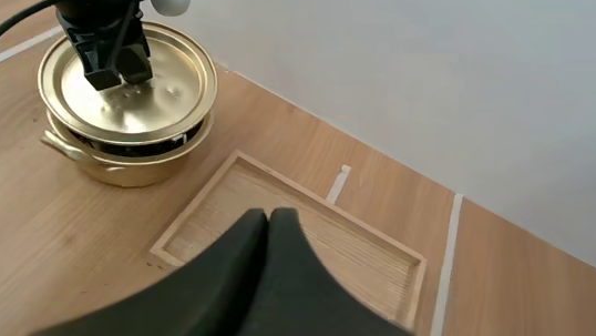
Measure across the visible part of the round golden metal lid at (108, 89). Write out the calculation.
True size ≈ 16.8 cm
Opposite edges: (45, 102), (214, 70)
Apparent size = √((214 − 45)² + (102 − 70)²) = 172 px
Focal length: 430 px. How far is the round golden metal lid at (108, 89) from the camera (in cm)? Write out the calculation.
Distance from the camera = focal length × true size / apparent size = 430 × 16.8 / 172 = 42.0 cm
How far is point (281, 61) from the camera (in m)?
0.611
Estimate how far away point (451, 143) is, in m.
0.580
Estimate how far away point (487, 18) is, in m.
0.469
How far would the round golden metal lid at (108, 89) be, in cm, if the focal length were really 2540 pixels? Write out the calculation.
Distance from the camera = focal length × true size / apparent size = 2540 × 16.8 / 172 = 248.1 cm
